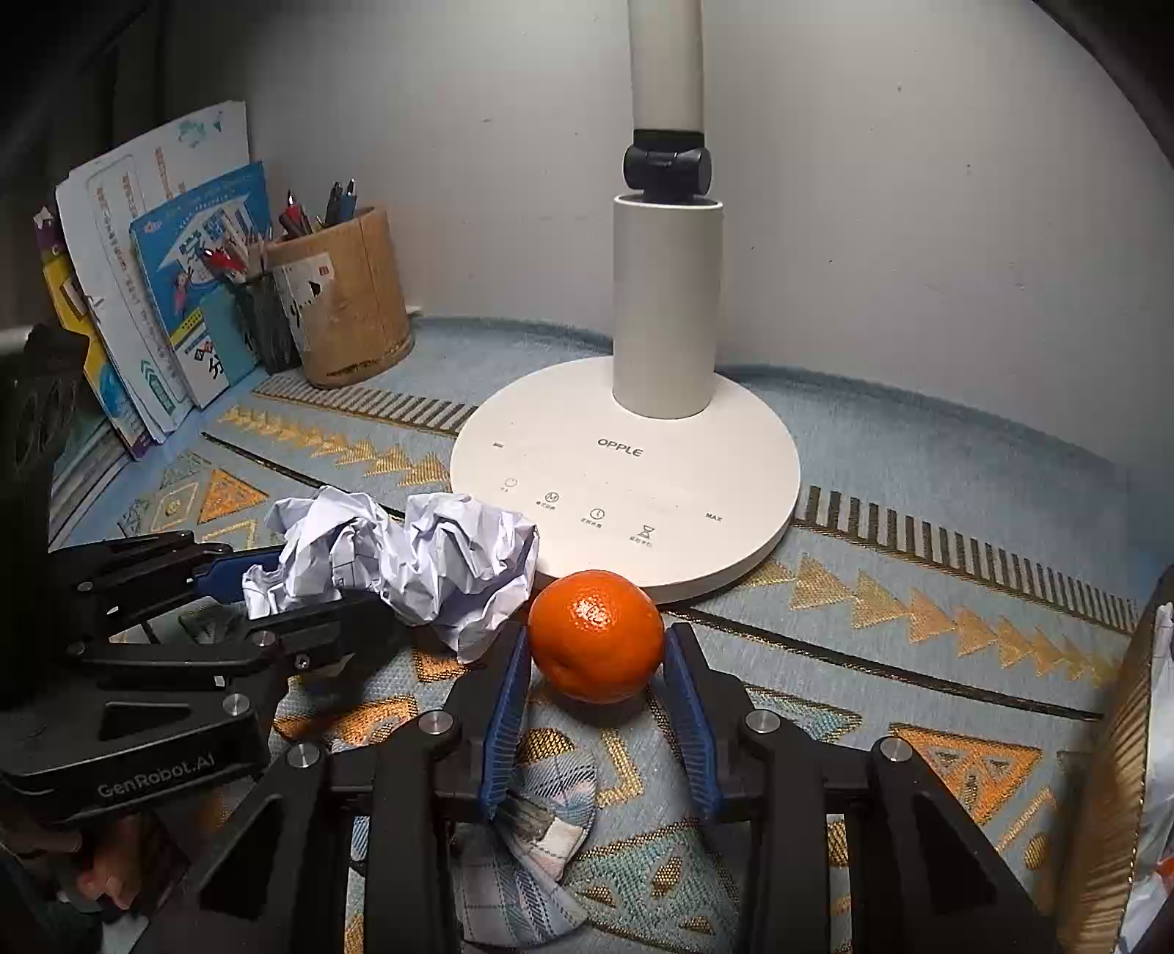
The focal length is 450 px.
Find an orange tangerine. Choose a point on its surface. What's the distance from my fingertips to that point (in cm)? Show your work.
Where the fingertips would meet: pixel (596, 644), depth: about 12.9 cm
Orange tangerine: pixel (596, 635), depth: about 10.8 cm
Ahead = object depth - fingertip depth = 10.8 - 12.9 = -2.1 cm
Right of the fingertips: about 0.0 cm
Down from the fingertips: about -0.8 cm
Straight-line distance = sqrt(ahead^2 + right^2 + down^2) = sqrt((-2.1)^2 + 0.0^2 + (-0.8)^2) = 2.2 cm
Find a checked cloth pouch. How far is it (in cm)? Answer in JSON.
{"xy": [529, 845], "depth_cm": 9.5}
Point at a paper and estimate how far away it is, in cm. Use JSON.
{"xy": [323, 551], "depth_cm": 12.5}
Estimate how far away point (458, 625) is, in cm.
13.3
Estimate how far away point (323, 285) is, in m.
0.231
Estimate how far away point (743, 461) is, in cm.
18.7
